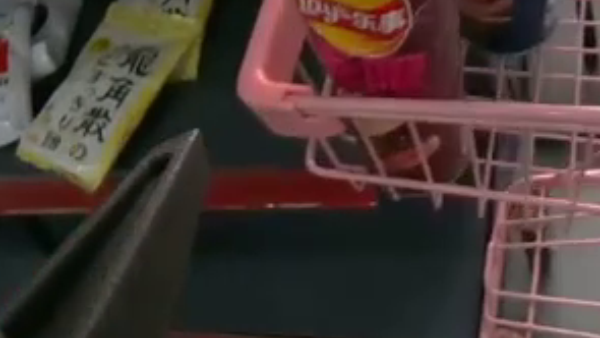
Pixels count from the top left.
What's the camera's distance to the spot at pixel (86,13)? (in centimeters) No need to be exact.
79 cm
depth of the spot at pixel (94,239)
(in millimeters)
98 mm
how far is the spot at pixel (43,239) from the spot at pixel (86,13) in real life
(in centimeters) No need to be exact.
54 cm
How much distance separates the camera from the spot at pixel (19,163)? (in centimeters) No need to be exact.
71 cm
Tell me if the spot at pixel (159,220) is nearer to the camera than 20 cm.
Yes
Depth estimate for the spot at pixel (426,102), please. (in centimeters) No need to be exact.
28 cm
